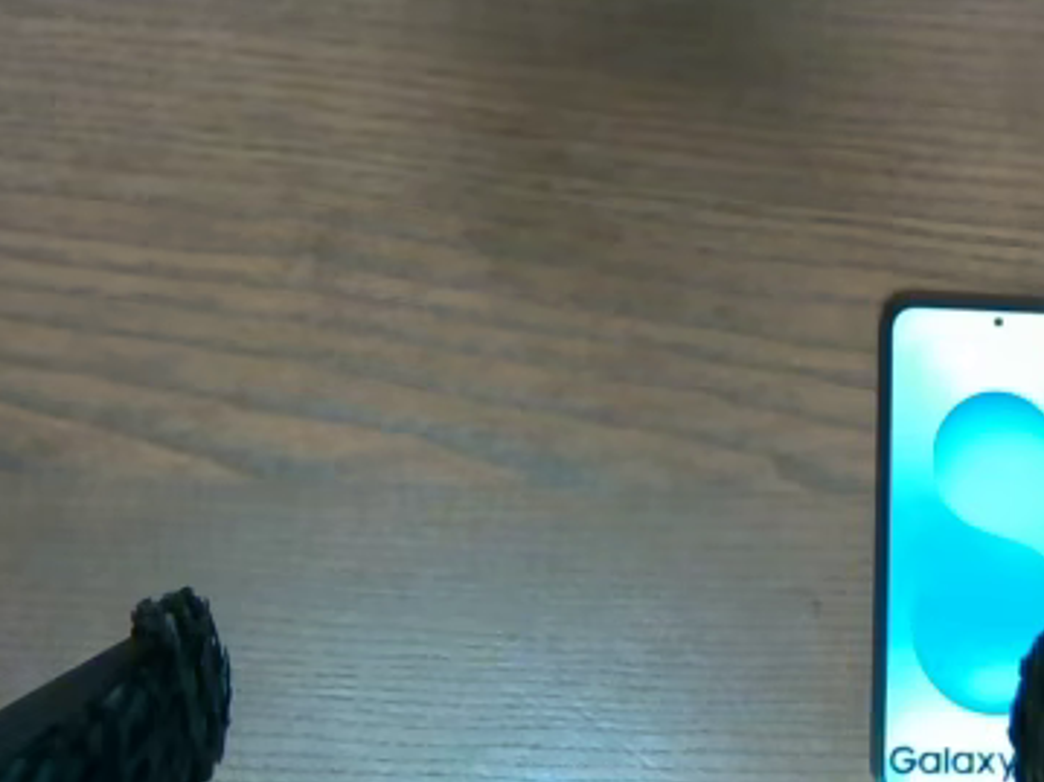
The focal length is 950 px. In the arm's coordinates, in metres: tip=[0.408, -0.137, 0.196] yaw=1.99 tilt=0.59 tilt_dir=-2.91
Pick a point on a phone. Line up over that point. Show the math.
Phone: pixel (993, 361)
Where the gripper would land: (536, 537)
Offset right in the image ≈ 0.147 m
Offset up in the image ≈ 0.056 m
Image right, in the arm's axes = (cos(yaw), sin(yaw)) = (cos(1.99), sin(1.99)) = (-0.407, 0.913)
Image up, in the arm's axes = (-sin(yaw), cos(yaw)) = (-0.913, -0.407)
Move = offset right × image right + offset up × image up = 0.147 × (-0.407, 0.913) + 0.056 × (-0.913, -0.407) = (-0.111, 0.111) m
New position = tip + move = (0.408, -0.137) + (-0.111, 0.111) = (0.297, -0.026) m
Distance to move = √((-0.111)² + 0.111²) = 0.157 m
Lined up before moving (within 0.02 m)? 0.157 ≥ 0.02, so no
